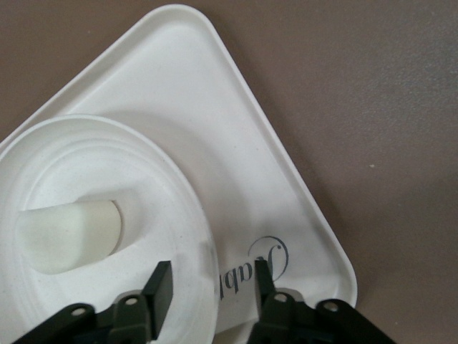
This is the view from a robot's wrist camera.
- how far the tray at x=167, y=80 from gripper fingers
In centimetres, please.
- The gap is 12.5 cm.
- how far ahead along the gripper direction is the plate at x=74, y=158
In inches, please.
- 1.6 in from the fingertips.
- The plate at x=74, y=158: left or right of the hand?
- Left, I think.
